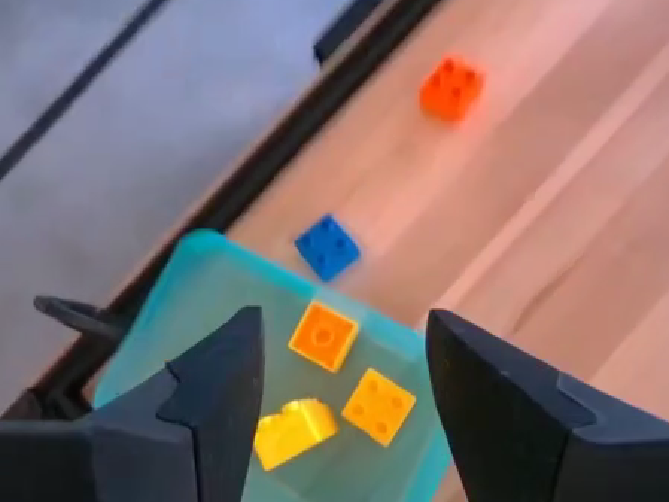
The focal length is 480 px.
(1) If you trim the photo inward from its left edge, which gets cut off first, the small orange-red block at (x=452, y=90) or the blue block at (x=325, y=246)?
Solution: the blue block
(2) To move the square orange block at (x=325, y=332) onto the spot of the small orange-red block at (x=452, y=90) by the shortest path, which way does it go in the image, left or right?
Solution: right
